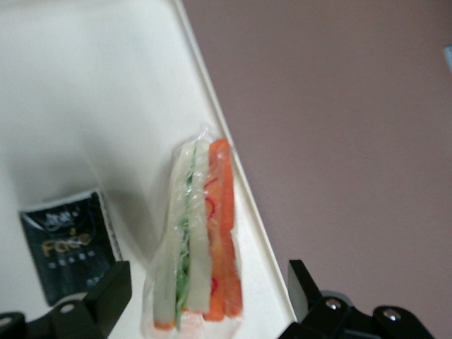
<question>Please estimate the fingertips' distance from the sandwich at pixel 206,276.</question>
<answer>approximately 31 mm</answer>
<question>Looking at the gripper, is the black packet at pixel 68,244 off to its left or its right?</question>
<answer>left</answer>
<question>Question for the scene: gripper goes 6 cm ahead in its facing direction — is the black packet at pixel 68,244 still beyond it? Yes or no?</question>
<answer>no</answer>
